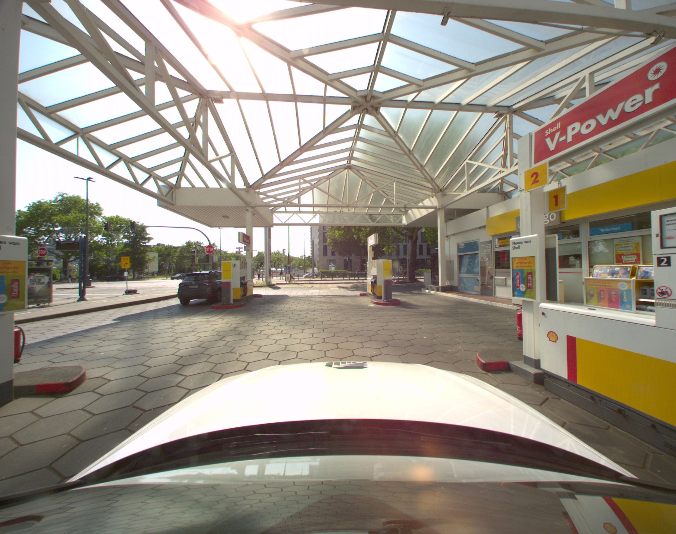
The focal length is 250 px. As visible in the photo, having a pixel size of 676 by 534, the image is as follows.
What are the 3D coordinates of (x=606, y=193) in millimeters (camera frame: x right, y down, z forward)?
(7169, -1933, 6873)

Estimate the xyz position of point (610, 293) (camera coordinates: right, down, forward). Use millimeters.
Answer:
(2786, 289, 2629)

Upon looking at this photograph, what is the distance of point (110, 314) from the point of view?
9307mm

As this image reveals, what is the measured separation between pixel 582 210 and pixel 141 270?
81327mm

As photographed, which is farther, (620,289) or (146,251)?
(146,251)

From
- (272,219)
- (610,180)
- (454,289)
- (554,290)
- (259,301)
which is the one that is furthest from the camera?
(272,219)

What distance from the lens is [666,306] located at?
6.61ft

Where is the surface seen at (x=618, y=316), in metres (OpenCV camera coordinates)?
(2.54, 0.46, 2.33)

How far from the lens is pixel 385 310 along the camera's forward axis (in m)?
8.85

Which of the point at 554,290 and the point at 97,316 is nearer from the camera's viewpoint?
the point at 554,290

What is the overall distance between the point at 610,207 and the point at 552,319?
6397 mm

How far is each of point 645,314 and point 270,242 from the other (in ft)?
86.8

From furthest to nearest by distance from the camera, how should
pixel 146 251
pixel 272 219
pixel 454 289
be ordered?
pixel 146 251
pixel 272 219
pixel 454 289

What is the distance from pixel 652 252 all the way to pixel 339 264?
75617mm

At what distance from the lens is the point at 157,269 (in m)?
79.0

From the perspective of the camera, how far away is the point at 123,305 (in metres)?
11.7

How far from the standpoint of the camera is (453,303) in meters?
10.5

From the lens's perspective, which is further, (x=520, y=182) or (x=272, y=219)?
(x=272, y=219)

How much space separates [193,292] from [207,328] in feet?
18.2

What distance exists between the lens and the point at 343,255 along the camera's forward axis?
65.2 m

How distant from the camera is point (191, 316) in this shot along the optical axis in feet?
27.5

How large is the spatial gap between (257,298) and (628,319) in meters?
13.3

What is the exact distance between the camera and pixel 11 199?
294 cm
